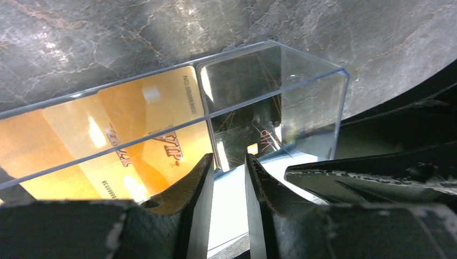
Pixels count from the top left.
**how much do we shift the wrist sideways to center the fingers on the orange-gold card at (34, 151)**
It's 10.8 cm left.

